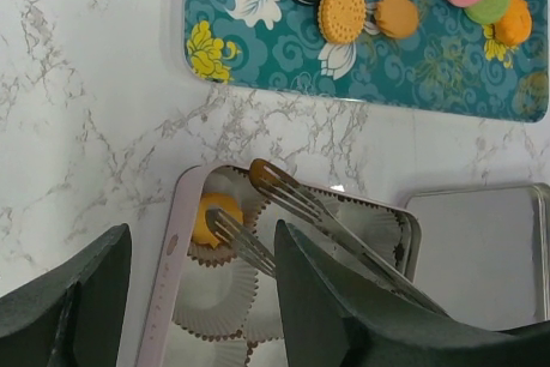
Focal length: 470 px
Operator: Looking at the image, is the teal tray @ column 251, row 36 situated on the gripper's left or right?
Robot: Right.
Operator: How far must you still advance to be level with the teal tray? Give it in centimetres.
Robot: 24.0 cm.
